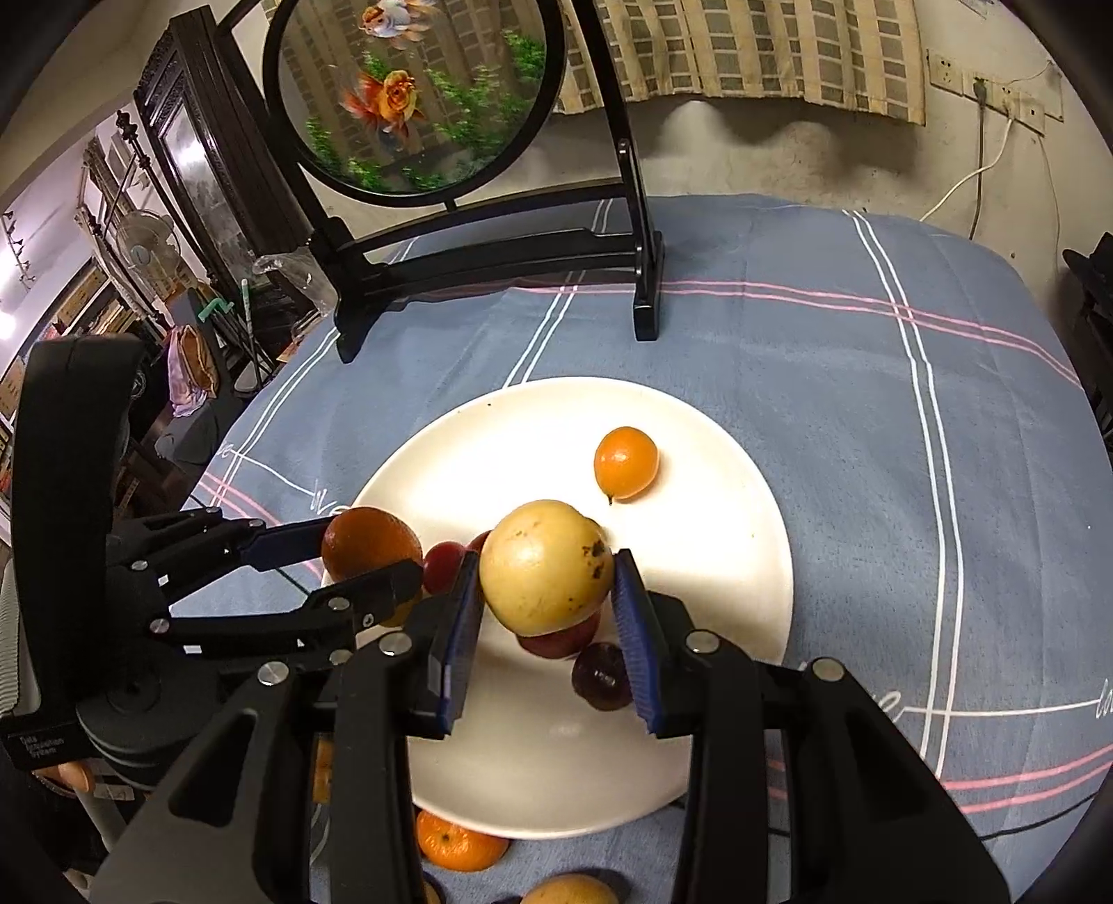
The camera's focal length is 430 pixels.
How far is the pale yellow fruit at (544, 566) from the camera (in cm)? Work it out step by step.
Actual span ≈ 3.3 cm
Edges: (482, 584), (609, 548)
Span in the image = √((609 − 482)² + (584 − 548)²) = 132 px
Depth = focal length × actual span ÷ span in the image = 430 × 3.3 ÷ 132 = 10.8 cm
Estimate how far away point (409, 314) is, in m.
0.452
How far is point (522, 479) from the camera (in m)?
0.264
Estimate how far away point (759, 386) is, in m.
0.259
